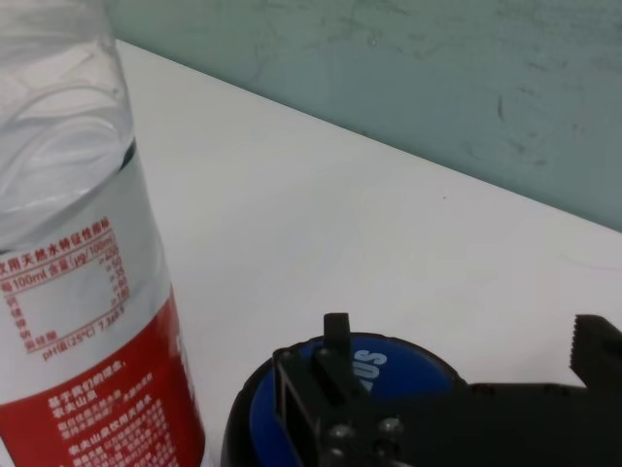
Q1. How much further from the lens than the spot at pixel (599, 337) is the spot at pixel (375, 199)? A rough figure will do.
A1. 20 centimeters

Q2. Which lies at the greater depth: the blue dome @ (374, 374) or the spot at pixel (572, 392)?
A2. The blue dome @ (374, 374)

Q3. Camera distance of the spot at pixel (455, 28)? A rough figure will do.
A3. 36 centimeters

